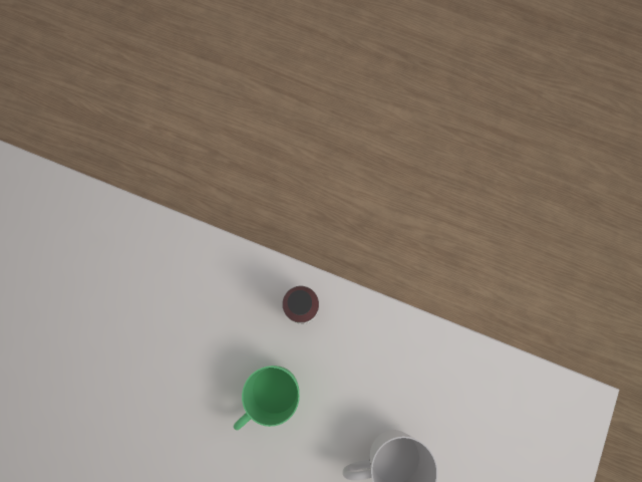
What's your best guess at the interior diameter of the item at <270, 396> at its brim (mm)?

69 millimetres

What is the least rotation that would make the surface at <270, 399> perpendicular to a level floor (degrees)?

90 deg

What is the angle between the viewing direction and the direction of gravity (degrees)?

11 deg

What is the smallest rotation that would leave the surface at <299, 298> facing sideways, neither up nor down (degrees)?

90 deg

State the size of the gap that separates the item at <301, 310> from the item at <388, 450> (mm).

174 millimetres

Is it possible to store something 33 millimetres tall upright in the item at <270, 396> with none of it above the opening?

Yes

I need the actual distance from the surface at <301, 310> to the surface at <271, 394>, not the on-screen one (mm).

160 millimetres

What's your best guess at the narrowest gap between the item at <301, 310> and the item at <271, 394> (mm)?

60 millimetres

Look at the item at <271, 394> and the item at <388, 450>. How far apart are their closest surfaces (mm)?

96 millimetres

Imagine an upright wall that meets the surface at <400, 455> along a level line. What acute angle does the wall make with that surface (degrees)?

90 deg

